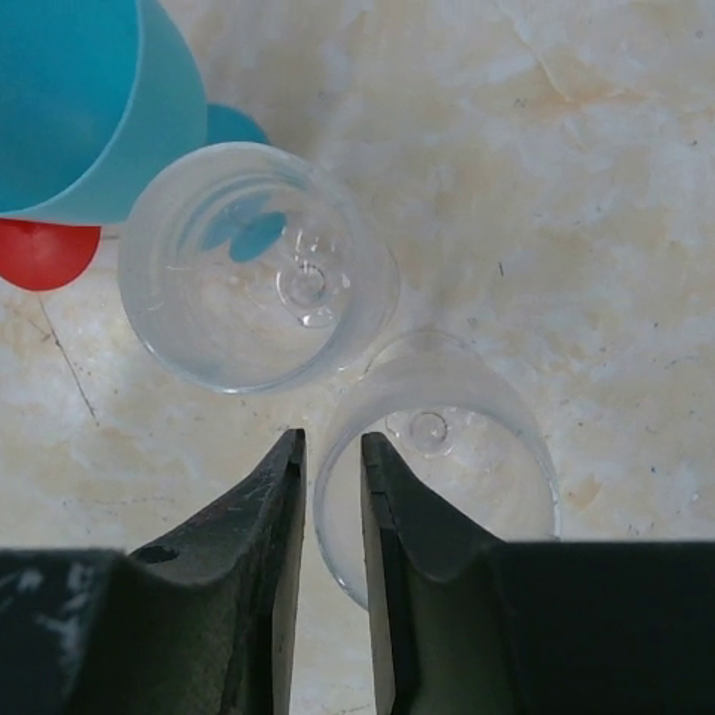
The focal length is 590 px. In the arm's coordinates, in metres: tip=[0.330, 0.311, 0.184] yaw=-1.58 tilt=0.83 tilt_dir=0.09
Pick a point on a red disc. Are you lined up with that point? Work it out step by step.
Red disc: at (40, 256)
Going straight down, the gripper lands at: (370, 385)
Gap right in the image ≈ -0.182 m
Gap up in the image ≈ 0.068 m
Image right, in the arm's axes = (cos(yaw), sin(yaw)) = (cos(-1.58), sin(-1.58)) = (-0.009, -1.000)
Image up, in the arm's axes = (-sin(yaw), cos(yaw)) = (1.000, -0.009)
Move = gap right × image right + gap up × image up = -0.182 × (-0.009, -1.000) + 0.068 × (1.000, -0.009) = (0.070, 0.181) m
New position = tip + move = (0.330, 0.311) + (0.070, 0.181) = (0.400, 0.492) m
Length of the move = √(0.070² + 0.181²) = 0.194 m
Lined up (within 0.02 m)? 0.194 ≥ 0.02, so no
